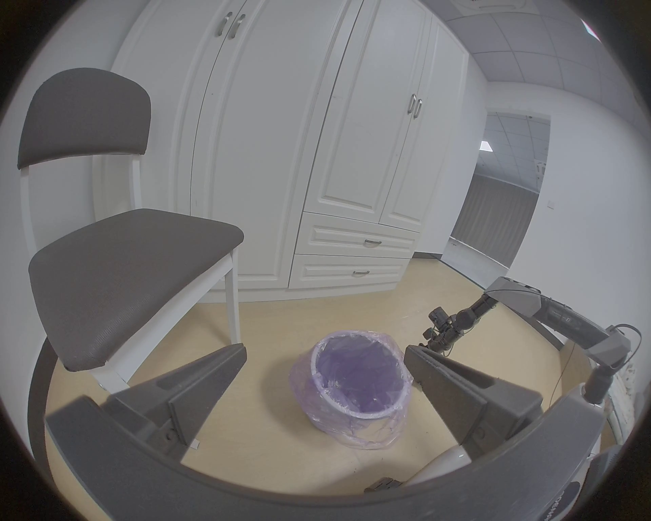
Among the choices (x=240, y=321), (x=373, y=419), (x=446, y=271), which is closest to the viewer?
(x=373, y=419)

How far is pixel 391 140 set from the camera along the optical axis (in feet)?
2.12

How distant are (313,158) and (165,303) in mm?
604

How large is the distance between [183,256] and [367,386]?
0.50 m

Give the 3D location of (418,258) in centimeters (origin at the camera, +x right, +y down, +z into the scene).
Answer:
(124.3, -3.4, 217.5)

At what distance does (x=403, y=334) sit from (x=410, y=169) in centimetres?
83.4

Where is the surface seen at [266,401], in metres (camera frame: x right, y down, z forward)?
(-0.170, 0.408, 0.415)

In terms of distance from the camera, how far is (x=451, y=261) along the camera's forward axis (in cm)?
259.5

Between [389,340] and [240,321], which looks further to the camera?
[240,321]

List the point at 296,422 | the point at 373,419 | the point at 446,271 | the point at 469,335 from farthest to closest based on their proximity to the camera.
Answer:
the point at 446,271 → the point at 469,335 → the point at 296,422 → the point at 373,419

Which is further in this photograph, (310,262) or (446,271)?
(446,271)

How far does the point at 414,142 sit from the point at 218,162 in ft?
2.75

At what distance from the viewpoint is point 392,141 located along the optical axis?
0.65m

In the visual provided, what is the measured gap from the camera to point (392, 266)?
1.05 m

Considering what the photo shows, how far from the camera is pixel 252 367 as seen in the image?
50.2cm

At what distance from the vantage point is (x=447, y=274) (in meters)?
1.93

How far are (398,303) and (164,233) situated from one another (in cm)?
117.5

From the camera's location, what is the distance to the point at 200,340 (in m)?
0.52

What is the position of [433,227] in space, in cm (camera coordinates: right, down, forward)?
(138.2, -42.5, 200.1)

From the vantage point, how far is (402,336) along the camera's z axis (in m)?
0.80

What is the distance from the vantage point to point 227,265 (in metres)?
0.36

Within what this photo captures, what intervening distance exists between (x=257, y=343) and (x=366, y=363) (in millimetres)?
400
